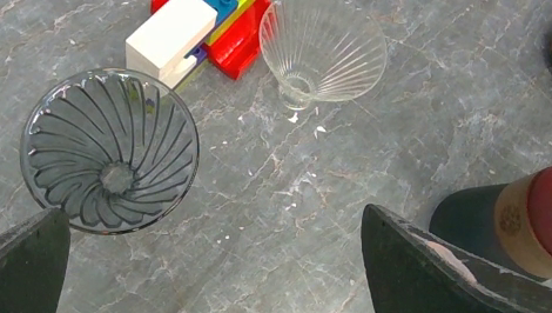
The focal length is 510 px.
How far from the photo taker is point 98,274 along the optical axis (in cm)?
35.9

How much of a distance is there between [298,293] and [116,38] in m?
0.26

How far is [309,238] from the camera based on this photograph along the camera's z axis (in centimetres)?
40.9

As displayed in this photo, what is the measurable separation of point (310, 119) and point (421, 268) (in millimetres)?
340

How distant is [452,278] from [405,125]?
0.38 m

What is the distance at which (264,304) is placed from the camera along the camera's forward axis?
0.38 metres

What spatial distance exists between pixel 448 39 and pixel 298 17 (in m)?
0.15

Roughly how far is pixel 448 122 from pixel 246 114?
186mm

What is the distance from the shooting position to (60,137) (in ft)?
1.06

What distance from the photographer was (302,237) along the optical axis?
40.8 centimetres

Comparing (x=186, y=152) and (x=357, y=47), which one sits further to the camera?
(x=357, y=47)

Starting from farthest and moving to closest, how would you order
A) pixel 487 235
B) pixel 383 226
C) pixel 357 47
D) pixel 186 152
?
pixel 357 47 > pixel 487 235 > pixel 186 152 > pixel 383 226

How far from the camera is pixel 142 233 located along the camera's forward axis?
376mm

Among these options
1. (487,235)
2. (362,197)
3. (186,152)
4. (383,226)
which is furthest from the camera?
(362,197)

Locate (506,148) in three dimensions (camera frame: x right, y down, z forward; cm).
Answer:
(20.7, -0.7, 48.5)

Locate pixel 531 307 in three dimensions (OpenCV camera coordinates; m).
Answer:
(0.038, 0.023, 0.081)

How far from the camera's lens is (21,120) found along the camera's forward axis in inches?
14.97

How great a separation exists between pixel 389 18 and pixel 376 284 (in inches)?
16.08

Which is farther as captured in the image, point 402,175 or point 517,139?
point 517,139

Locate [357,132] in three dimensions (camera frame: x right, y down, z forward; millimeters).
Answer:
(69, -21, 452)

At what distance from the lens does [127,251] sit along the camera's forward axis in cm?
37.0

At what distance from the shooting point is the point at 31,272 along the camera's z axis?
113 millimetres

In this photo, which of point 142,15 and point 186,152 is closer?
point 186,152
